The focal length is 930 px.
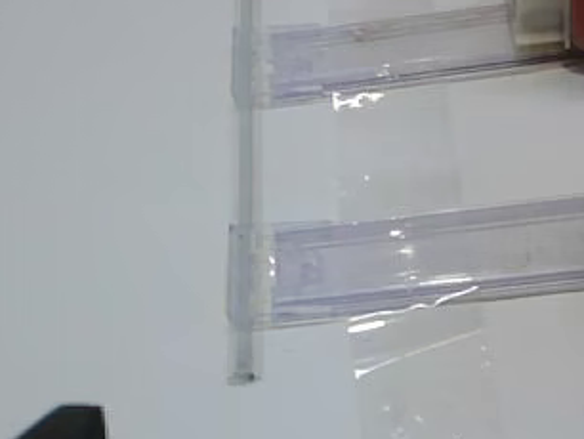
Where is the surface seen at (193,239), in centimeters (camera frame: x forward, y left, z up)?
(35.0, 3.6, -0.8)

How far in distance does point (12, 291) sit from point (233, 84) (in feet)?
0.40

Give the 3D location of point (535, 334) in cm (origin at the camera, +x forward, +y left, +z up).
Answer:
(30.2, -8.0, -3.8)

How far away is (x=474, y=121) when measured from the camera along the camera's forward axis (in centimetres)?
35.9

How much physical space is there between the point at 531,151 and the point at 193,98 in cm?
14.0

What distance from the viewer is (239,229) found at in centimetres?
34.8

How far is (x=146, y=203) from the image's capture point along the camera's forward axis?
36.3 cm

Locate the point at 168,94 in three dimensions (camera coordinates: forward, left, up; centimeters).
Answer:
(39.5, 5.1, 5.2)

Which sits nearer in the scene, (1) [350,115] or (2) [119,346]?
(2) [119,346]

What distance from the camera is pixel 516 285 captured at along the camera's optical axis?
12.37 inches

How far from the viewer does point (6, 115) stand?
404 mm

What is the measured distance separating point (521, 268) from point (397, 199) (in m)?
0.05

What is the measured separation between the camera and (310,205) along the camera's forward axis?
34.9 centimetres

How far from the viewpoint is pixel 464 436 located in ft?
0.94

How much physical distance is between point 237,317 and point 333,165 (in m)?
0.07

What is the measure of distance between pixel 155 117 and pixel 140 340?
104 mm

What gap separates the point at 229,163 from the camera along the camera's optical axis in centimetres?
36.8

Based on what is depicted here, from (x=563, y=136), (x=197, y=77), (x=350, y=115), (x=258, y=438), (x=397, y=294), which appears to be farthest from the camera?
(x=197, y=77)

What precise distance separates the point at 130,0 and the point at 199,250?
0.15 metres

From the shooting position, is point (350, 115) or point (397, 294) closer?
point (397, 294)

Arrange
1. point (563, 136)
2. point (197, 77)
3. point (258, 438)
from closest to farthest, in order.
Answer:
point (258, 438), point (563, 136), point (197, 77)

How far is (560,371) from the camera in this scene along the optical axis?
0.964 ft

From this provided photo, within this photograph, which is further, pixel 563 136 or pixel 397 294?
pixel 563 136
